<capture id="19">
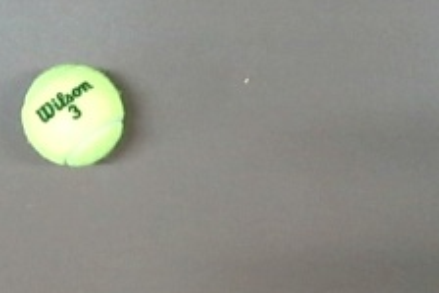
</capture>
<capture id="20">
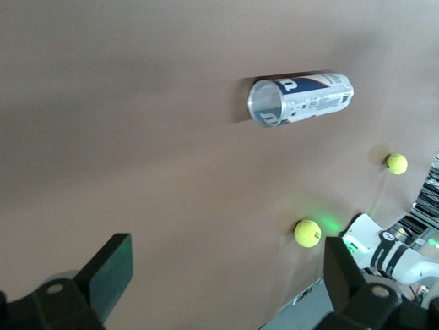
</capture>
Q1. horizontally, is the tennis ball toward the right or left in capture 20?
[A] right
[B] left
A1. [A]

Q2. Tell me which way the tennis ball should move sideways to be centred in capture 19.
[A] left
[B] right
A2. [B]

